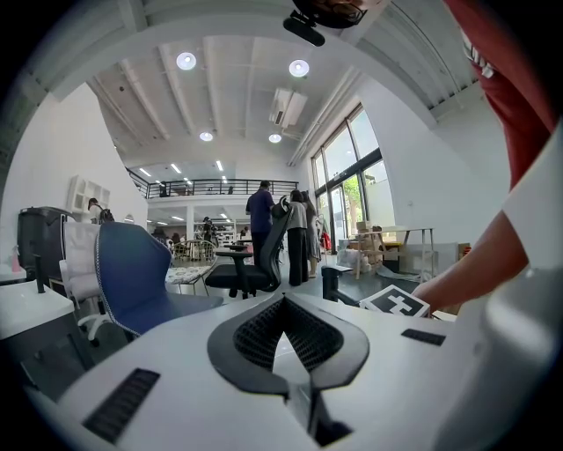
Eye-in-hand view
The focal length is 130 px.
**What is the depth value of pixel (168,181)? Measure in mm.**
5280 mm

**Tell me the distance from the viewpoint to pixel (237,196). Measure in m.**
5.54 m

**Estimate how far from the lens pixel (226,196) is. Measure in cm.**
543 cm

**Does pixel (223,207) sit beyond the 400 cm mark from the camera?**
Yes

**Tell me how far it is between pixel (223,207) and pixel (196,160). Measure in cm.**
255 cm

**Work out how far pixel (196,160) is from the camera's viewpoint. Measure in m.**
5.15 m

